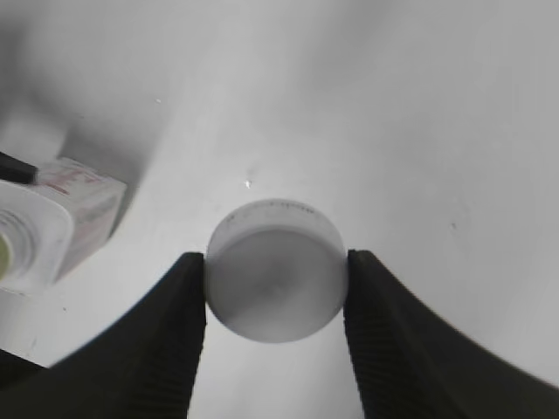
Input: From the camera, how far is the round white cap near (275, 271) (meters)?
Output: Looks like 0.108 m.
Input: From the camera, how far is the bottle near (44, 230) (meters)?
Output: Looks like 0.216 m.
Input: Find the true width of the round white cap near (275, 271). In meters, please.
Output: Maybe 0.037 m.
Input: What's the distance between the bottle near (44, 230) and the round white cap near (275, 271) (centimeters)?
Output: Roughly 15.9 cm in a straight line.
